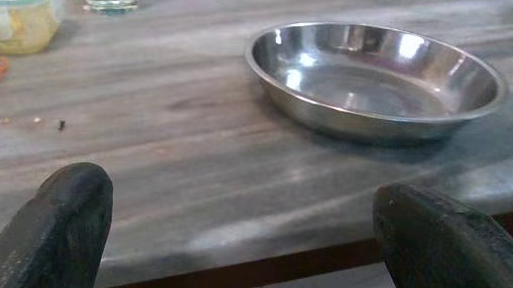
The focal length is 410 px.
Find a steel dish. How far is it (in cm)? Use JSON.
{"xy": [377, 76], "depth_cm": 30.0}
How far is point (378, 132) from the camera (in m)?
0.221
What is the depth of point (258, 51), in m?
0.282
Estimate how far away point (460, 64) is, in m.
0.277
